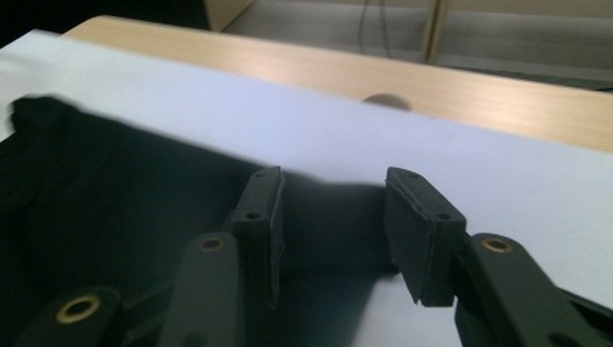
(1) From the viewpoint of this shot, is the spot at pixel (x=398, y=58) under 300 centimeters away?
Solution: Yes.
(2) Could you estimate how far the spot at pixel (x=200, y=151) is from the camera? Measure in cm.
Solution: 25 centimeters.
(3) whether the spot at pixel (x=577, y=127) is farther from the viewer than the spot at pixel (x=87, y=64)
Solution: No.
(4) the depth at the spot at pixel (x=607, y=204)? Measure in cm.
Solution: 20 centimeters.
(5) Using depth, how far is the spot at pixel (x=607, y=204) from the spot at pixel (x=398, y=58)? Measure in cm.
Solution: 139 centimeters.
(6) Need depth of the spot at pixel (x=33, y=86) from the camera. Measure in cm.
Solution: 38 centimeters.
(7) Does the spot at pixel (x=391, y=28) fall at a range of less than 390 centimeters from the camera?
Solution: Yes.
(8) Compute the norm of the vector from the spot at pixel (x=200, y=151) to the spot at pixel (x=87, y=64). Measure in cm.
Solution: 27 centimeters.
